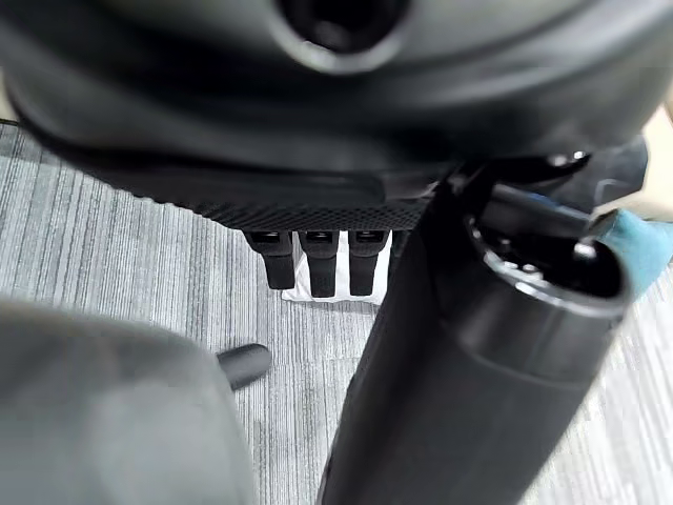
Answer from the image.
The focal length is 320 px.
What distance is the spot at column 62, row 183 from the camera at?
56.5 centimetres.
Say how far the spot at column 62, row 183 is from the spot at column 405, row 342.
74.4 centimetres.
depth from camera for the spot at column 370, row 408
7.8 centimetres.
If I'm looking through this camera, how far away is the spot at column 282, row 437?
61.5 centimetres.
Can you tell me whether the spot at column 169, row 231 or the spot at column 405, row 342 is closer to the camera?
The spot at column 405, row 342.
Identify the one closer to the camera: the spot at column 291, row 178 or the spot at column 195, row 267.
The spot at column 291, row 178.
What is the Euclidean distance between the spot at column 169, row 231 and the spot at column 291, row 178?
64.8 centimetres.
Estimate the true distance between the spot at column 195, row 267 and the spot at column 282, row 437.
36.8 centimetres.
